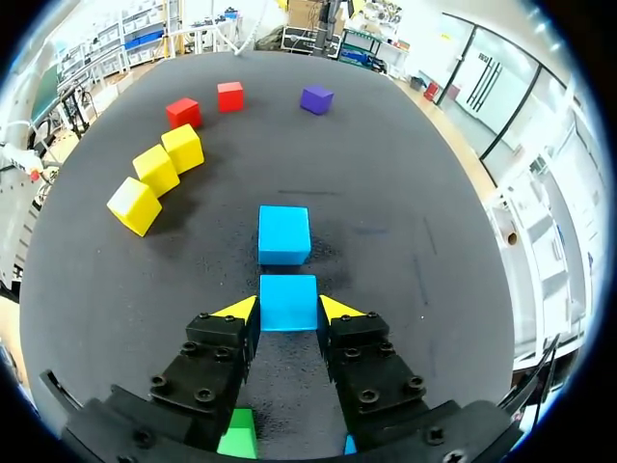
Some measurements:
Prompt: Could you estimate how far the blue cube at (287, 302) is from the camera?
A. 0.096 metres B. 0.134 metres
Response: A

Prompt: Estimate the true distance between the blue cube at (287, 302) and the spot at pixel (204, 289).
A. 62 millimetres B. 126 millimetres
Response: A

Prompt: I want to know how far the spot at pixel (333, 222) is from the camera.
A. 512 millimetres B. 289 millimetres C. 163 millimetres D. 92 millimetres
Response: C

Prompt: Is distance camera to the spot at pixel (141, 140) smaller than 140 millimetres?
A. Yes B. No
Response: B

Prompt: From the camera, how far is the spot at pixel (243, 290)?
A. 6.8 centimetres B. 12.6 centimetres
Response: B

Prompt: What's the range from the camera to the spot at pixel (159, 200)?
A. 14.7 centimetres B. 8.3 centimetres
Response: A

